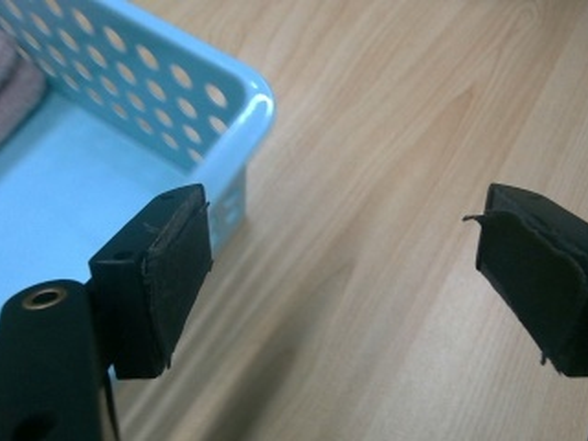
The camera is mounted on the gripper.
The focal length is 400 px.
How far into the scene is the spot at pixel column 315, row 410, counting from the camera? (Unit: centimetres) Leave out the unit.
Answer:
16.1
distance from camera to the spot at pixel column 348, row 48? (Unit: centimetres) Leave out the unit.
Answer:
25.3
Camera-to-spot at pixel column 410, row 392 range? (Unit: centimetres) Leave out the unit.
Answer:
16.6
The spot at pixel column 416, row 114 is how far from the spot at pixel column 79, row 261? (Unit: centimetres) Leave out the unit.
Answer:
19.2
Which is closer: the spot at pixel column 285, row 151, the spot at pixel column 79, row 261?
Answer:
spot at pixel column 79, row 261
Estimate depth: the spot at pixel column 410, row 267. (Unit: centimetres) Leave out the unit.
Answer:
19.1
